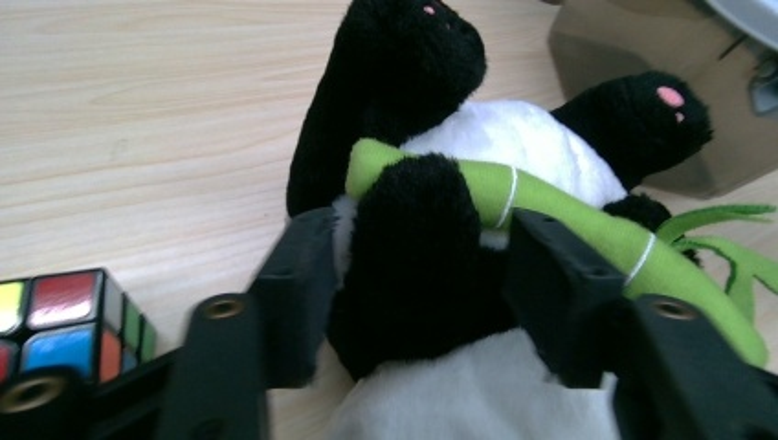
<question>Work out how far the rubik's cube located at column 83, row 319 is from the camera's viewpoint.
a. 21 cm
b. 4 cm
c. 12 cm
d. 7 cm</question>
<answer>c.</answer>
